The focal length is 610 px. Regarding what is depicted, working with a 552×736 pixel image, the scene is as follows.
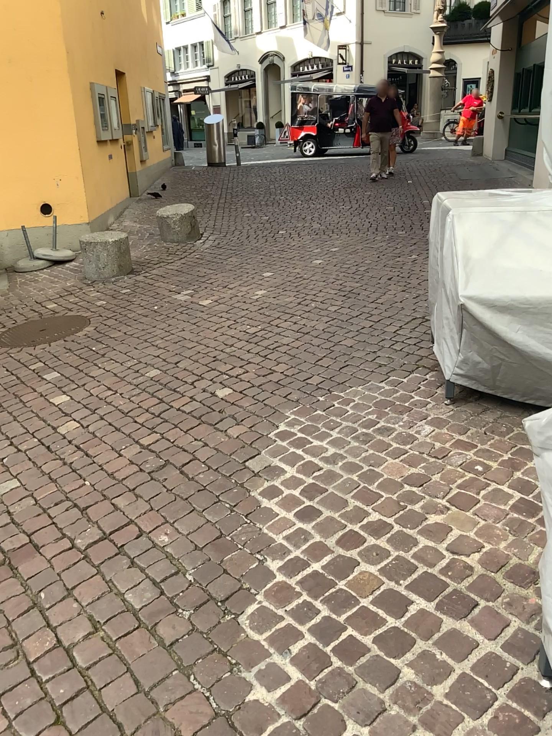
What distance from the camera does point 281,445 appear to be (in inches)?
113

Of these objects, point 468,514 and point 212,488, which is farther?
point 212,488

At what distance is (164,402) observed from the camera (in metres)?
3.44

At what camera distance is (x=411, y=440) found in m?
2.77

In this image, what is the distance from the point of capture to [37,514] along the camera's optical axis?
101 inches

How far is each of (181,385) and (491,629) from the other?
2304mm

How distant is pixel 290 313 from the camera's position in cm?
464

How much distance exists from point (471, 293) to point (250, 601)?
1527 millimetres

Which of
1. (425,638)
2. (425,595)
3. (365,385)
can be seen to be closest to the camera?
(425,638)

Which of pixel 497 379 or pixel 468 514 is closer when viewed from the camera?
pixel 468 514

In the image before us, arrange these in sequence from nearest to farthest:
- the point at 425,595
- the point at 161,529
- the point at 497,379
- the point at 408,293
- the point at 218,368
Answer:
the point at 425,595, the point at 161,529, the point at 497,379, the point at 218,368, the point at 408,293

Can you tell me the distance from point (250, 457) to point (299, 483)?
1.07 feet

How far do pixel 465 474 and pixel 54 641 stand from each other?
1.61 meters

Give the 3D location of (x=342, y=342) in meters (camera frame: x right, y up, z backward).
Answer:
(0.44, 0.12, -3.98)

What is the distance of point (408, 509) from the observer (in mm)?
2309

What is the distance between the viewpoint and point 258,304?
16.1ft

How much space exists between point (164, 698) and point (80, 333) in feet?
11.6

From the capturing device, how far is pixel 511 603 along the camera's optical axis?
1833 mm

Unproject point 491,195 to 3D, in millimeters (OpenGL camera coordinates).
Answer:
(1026, 778, -2906)

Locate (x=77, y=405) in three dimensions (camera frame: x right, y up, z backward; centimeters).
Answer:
(-114, -26, -356)

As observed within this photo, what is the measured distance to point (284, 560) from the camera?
2.13m

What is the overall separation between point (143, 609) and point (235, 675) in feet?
1.40

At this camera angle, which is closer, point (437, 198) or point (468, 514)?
point (468, 514)
